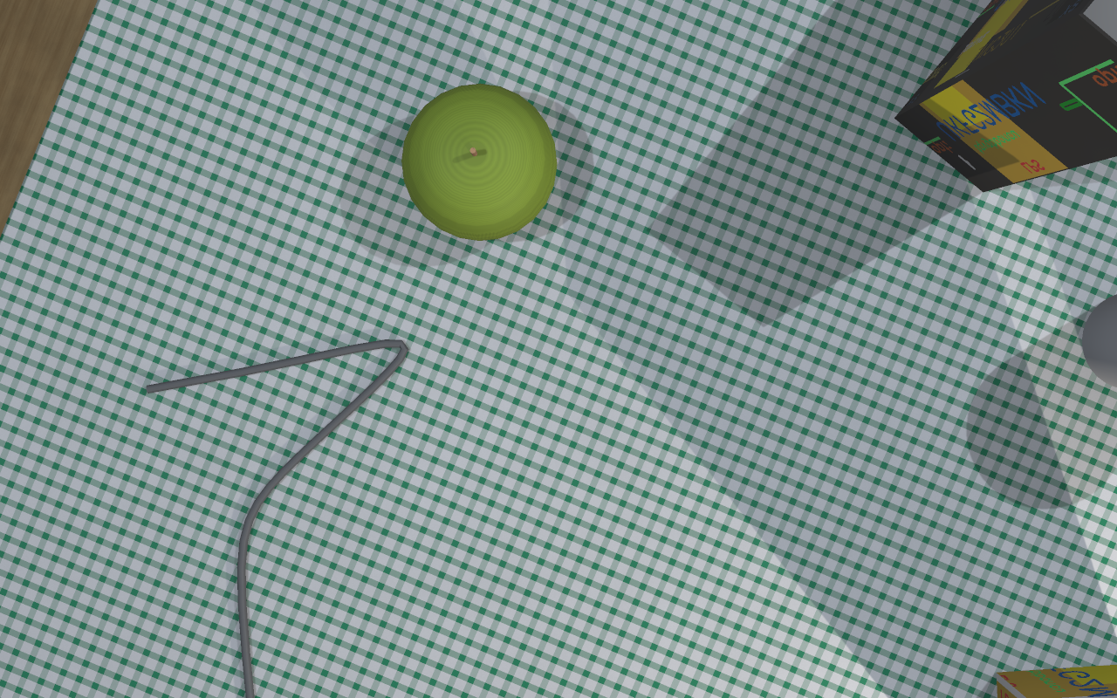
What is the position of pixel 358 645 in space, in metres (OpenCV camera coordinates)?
(-0.102, 0.151, 0.583)

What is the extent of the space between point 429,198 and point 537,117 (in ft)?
0.205

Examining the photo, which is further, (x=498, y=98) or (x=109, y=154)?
(x=109, y=154)

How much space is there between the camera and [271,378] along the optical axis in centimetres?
57.8

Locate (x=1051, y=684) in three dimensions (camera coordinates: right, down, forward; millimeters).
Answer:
(241, 164, 560)

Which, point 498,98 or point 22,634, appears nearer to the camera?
point 498,98

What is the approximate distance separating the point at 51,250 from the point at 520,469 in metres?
0.261

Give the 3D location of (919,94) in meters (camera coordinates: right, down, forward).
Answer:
(0.175, -0.123, 0.554)

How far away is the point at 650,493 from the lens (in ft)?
1.903

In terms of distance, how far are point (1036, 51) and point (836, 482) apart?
9.64 inches

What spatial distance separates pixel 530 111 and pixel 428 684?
29.1 cm

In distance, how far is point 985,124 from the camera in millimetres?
498

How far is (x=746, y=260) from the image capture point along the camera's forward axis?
576 millimetres

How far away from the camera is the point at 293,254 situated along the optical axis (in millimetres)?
576

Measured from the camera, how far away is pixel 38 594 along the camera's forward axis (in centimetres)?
58.2

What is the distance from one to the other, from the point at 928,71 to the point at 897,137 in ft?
0.117

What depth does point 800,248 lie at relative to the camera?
0.575 metres

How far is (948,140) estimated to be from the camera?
54.5cm

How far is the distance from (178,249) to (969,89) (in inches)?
14.97

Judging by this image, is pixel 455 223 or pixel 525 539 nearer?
pixel 455 223

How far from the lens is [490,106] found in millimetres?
512
